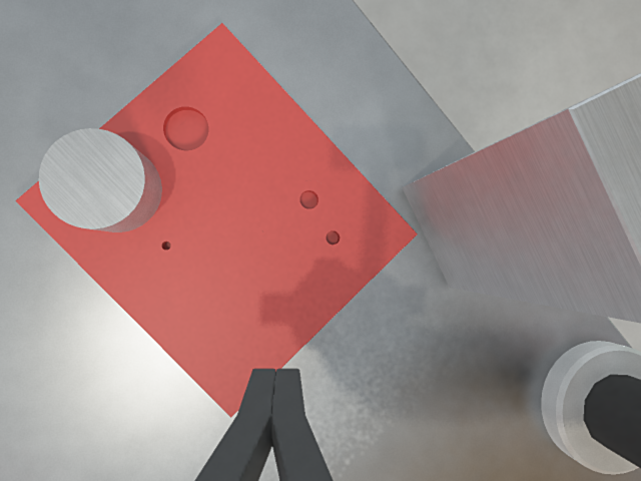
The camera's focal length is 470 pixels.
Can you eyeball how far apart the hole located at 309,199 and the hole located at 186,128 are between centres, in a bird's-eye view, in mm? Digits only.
92
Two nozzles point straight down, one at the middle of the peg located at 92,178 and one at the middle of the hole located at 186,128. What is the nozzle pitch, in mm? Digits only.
58
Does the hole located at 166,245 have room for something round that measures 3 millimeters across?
Yep
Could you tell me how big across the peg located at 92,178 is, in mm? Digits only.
55
